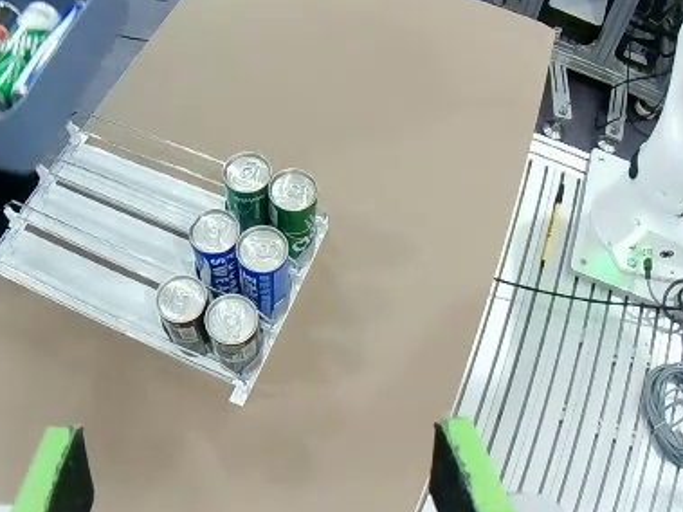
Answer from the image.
the blue can at (265,267), width
That'd be about 0.050 m.
